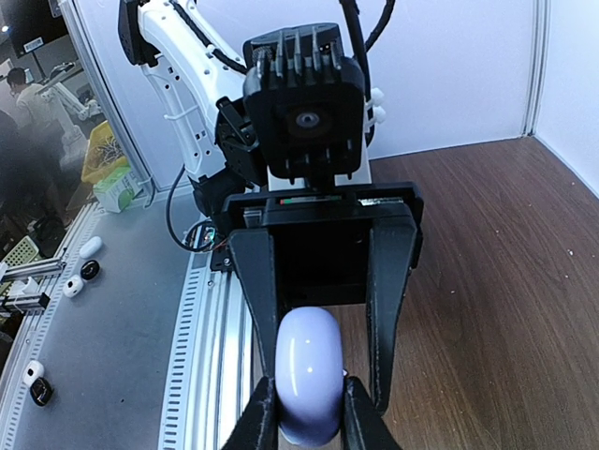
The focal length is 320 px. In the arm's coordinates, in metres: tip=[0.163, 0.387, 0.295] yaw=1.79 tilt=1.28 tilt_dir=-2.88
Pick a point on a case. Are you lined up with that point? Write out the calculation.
Case: at (310, 374)
Going straight down, the gripper lands at: (309, 393)
Offset right in the picture ≈ 0.003 m
Offset up in the picture ≈ -0.001 m
Picture right, in the arm's axes = (cos(yaw), sin(yaw)) = (cos(1.79), sin(1.79)) = (-0.217, 0.976)
Picture up, in the arm's axes = (-sin(yaw), cos(yaw)) = (-0.976, -0.217)
Move = offset right * picture right + offset up * picture up = 0.003 * (-0.217, 0.976) + (-0.001) * (-0.976, -0.217) = (0.000, 0.003) m
Target = tip + move = (0.163, 0.387) + (0.000, 0.003) = (0.163, 0.390) m
Distance to move = sqrt(0.000^2 + 0.003^2) = 0.003 m
Lined up (within 0.02 m)? 0.003 < 0.02, so yes
